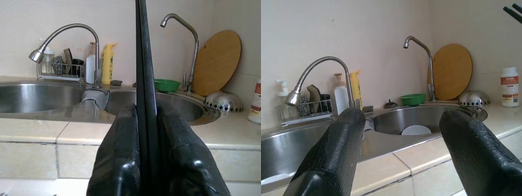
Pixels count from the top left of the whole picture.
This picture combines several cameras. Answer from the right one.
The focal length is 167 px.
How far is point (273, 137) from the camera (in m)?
0.575
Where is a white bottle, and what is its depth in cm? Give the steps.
Location: (509, 86)
Endpoints: (508, 67), (511, 107)
Size in pixels = √((511 - 508)² + (107 - 67)²) = 40 px
True size ≈ 13.7 cm
Distance = focal length · true size / size in pixels = 167 · 13.7 / 40 = 57.2 cm
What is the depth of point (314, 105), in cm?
68.1
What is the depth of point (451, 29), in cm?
84.8
